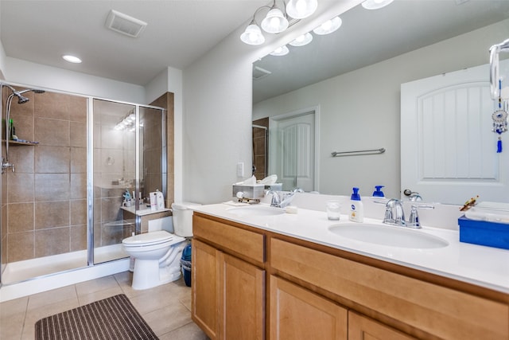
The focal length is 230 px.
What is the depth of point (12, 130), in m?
2.445
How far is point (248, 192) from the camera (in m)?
1.822
